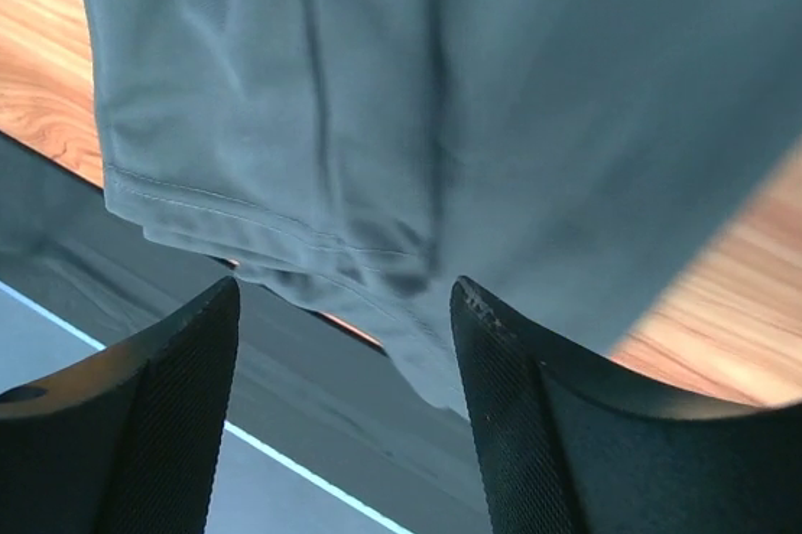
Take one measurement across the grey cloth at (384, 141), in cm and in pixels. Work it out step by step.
Actual size ≈ 21.9 cm
Edges: (101, 141), (794, 141)
Size in pixels = 794 − 101 = 693 px
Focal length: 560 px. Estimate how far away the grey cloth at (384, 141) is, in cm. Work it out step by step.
Distance = focal length × actual size ÷ size in pixels = 560 × 21.9 ÷ 693 = 17.7 cm
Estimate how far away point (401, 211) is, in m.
0.179
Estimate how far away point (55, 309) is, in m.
0.329
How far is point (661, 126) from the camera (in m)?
0.138
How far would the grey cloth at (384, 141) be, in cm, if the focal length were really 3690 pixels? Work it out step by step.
Distance = focal length × actual size ÷ size in pixels = 3690 × 21.9 ÷ 693 = 116.6 cm
